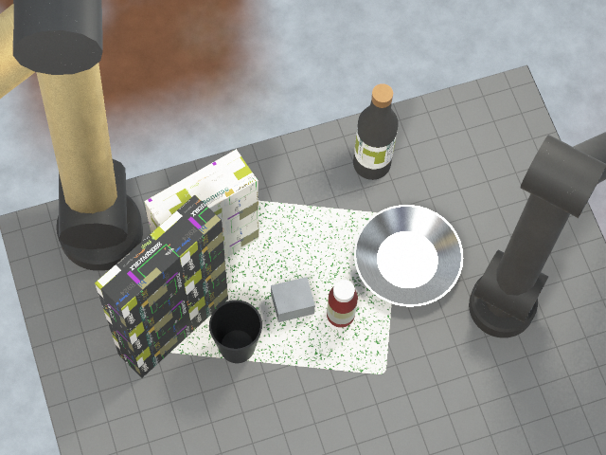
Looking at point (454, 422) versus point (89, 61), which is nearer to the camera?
point (89, 61)

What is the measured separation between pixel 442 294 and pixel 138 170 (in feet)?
3.771

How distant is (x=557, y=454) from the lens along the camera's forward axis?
203.4 centimetres

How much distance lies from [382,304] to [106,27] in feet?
4.467

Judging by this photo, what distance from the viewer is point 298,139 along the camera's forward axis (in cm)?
222.3

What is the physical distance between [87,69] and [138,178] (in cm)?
61.7

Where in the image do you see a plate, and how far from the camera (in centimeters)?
(408, 255), 214.5 centimeters

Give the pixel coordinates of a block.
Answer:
[293, 300]

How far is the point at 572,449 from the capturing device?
203.8cm

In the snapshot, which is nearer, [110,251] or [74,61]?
[74,61]

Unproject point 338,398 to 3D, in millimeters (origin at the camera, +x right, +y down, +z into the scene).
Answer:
(52, 252, 2060)

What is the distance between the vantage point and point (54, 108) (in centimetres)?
170.9

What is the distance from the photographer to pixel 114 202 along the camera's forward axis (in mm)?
2012

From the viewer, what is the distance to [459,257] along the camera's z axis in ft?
6.976

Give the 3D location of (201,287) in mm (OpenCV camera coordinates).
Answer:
(-143, 85, 1973)

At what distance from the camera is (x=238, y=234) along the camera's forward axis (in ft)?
6.851

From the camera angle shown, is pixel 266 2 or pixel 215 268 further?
pixel 266 2

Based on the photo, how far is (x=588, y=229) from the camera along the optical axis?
2173 millimetres

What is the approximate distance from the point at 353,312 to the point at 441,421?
0.205m
